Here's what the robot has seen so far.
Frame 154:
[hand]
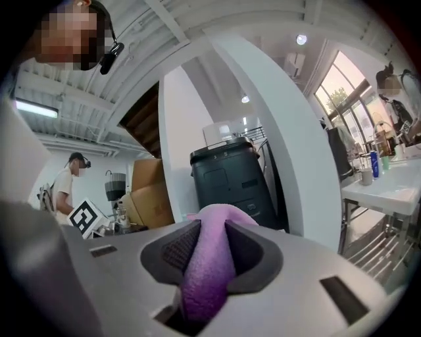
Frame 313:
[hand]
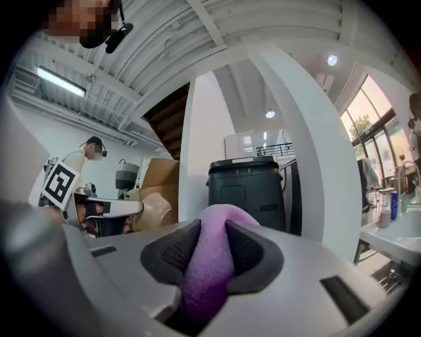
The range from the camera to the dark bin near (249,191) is 59 centimetres.
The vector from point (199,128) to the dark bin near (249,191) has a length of 83 centimetres.
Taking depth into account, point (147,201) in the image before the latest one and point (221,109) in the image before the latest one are 515 centimetres apart.
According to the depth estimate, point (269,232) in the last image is 7 centimetres from the camera.
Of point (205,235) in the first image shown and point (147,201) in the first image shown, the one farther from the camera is point (147,201) in the first image shown.
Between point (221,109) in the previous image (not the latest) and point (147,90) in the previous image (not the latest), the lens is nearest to point (147,90) in the previous image (not the latest).
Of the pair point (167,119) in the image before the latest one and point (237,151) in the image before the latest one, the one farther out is point (167,119) in the image before the latest one.
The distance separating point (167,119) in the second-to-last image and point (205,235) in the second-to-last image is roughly 110 centimetres.
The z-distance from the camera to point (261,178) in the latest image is 59 centimetres.
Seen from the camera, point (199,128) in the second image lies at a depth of 103 centimetres.
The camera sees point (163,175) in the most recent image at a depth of 78 centimetres.
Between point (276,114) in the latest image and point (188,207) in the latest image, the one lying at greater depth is point (276,114) in the latest image.
